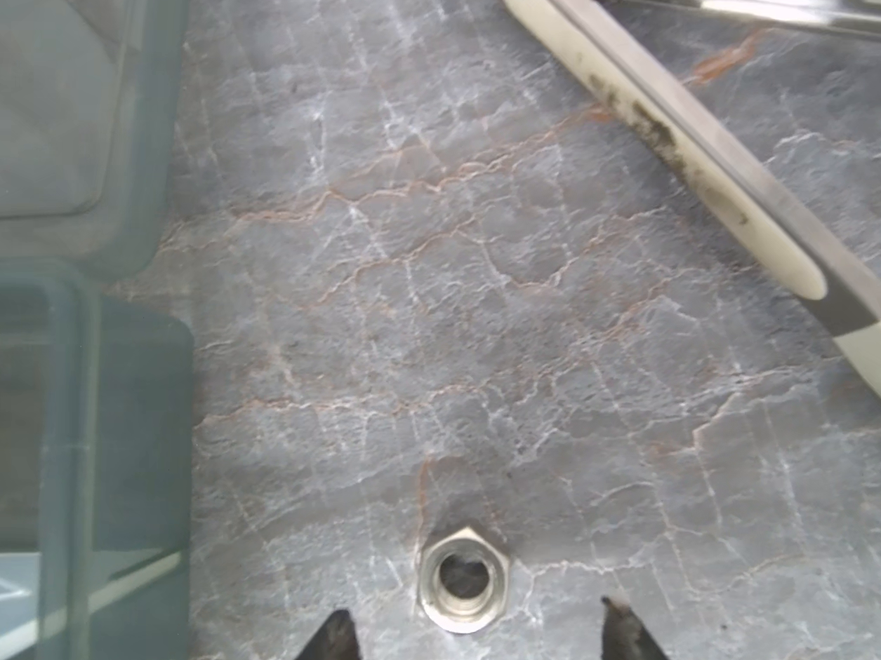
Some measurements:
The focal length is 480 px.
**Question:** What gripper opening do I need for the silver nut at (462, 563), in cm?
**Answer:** 2.5 centimeters.

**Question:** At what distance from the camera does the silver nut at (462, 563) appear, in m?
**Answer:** 0.135 meters.

